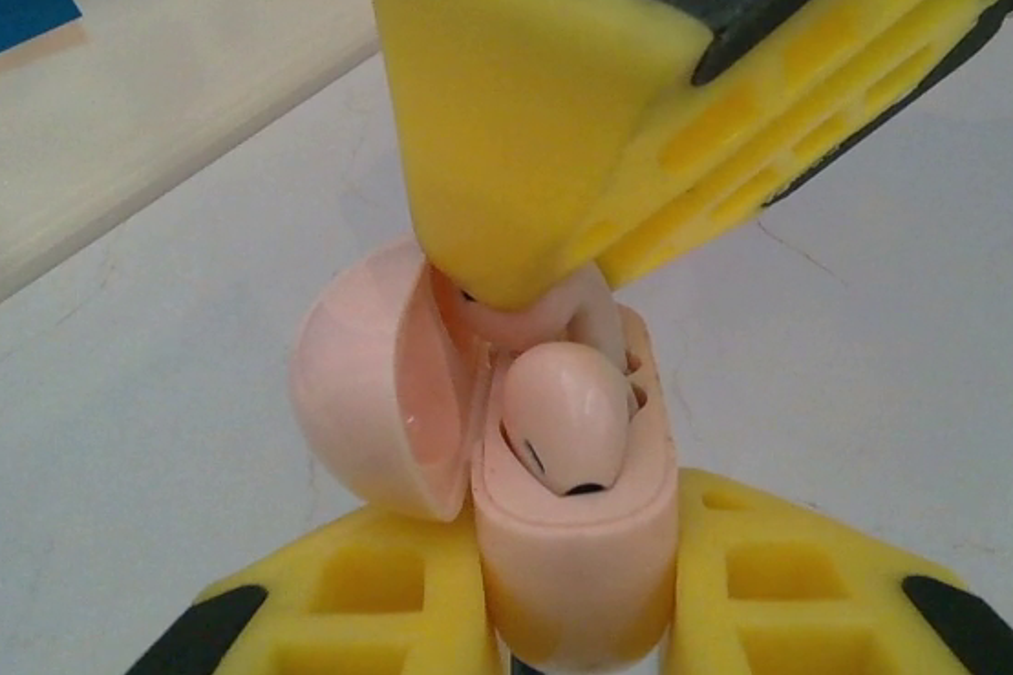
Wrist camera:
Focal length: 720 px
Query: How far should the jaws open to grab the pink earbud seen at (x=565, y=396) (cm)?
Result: 1.2 centimetres.
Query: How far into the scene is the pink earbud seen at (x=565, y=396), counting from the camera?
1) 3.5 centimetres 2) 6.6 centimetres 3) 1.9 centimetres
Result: 2) 6.6 centimetres
